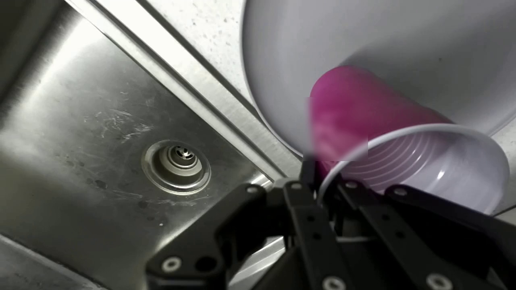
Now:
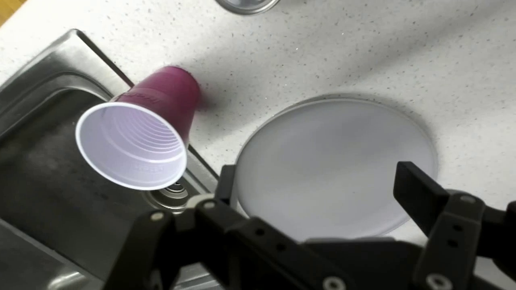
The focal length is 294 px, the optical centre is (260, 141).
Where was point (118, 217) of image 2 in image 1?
[122, 210]
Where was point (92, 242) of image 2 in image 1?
[93, 244]
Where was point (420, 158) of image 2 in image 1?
out of view
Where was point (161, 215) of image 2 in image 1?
on the gripper
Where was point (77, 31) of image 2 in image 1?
out of view
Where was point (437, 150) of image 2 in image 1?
out of view
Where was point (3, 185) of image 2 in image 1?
out of view
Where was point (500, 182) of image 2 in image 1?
out of view
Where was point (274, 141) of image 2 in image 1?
out of view
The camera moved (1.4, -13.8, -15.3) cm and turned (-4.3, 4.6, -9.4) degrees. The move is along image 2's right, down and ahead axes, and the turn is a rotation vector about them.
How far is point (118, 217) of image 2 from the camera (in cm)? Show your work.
Match in image 1: (122, 210)
Lens distortion: small
Corrected for the turn = (122, 210) rotated by (4.3, -4.6, 9.4) degrees = (86, 164)
Parallax in y = 164 - 217 = -53 px
Pixels from centre = 164 - 141 = 23 px
Depth = (focal length * move down - pixels from centre * move ahead) / parallax = (294 * (-13.8) - 23 * (-15.3)) / (-53) = (-4057.2 - (-351.9)) / (-53) = -3705.3 / (-53) = 69.9 cm
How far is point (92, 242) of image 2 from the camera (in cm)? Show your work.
Match in image 1: (93, 244)
Lens distortion: small
Corrected for the turn = (93, 244) rotated by (4.3, -4.6, 9.4) degrees = (51, 193)
Parallax in y = 193 - 242 = -49 px
Pixels from centre = 193 - 141 = 52 px
Depth = (focal length * move down - pixels from centre * move ahead) / parallax = (294 * (-13.8) - 52 * (-15.3)) / (-49) = (-4057.2 - (-795.6)) / (-49) = -3261.6 / (-49) = 66.6 cm
